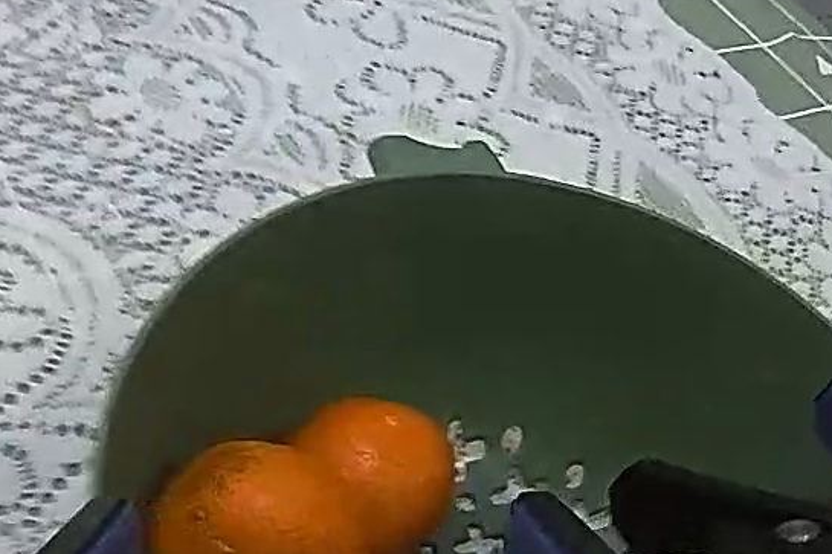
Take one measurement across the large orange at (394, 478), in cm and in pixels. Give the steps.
Real size ≈ 3.7 cm
Edge pixels: (344, 399), (429, 533)
Apparent size = sqrt((429 - 344)^2 + (533 - 399)^2) = 159 px
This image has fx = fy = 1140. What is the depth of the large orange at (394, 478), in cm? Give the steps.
Distance from the camera = focal length * real size / apparent size = 1140 * 3.7 / 159 = 26.5 cm
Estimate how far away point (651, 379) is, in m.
0.296
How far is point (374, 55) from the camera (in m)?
0.448
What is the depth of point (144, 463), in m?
0.219
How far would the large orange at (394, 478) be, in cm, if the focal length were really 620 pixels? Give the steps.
Distance from the camera = focal length * real size / apparent size = 620 * 3.7 / 159 = 14.4 cm
